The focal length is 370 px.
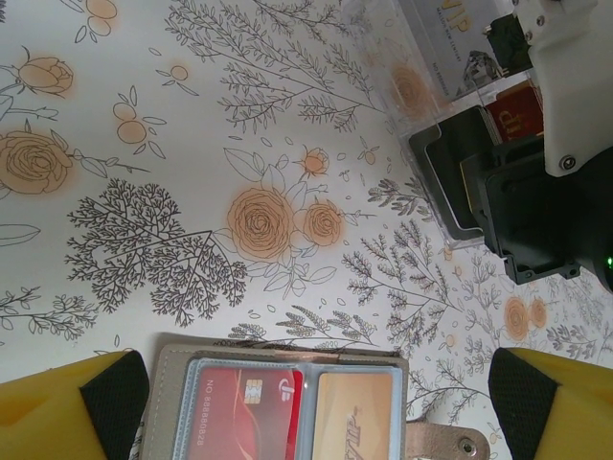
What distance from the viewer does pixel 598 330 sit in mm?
422

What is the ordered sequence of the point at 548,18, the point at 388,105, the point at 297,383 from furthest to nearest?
the point at 388,105
the point at 297,383
the point at 548,18

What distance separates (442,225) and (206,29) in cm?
21.3

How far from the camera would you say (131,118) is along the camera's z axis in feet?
0.578

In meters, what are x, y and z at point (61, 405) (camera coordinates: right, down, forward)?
(-0.044, 0.031, 0.065)

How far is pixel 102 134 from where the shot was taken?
0.168 m

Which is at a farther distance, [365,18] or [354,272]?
[365,18]

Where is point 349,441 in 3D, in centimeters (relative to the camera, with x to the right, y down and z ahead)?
(2.2, 11.7, 20.5)

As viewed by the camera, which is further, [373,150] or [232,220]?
[373,150]

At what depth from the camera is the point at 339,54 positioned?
0.258 meters

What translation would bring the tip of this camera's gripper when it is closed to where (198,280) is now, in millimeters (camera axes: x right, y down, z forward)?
(-56, -10, 89)

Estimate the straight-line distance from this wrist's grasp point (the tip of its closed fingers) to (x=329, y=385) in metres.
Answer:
0.121

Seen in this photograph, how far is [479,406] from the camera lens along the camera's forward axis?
0.940ft

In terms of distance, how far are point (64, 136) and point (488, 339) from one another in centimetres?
32.0

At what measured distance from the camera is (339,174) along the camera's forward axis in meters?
0.242

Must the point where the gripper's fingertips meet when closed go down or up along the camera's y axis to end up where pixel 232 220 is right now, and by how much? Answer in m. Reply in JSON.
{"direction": "up", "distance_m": 0.039}

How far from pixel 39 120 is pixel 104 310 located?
85mm

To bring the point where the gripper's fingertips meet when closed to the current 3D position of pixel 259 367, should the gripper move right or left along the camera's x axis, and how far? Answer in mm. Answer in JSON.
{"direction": "left", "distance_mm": 27}

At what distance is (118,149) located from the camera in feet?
0.560

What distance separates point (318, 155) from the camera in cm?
23.5

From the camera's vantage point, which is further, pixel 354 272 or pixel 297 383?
pixel 354 272

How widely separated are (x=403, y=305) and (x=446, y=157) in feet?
0.355

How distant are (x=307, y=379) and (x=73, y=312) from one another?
11.5 cm

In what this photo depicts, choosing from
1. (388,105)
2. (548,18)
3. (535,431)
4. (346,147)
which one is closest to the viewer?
(535,431)

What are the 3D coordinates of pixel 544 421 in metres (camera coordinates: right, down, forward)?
(0.046, 0.037, 0.072)

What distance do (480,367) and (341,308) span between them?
14.7 cm

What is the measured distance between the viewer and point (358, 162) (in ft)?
0.831
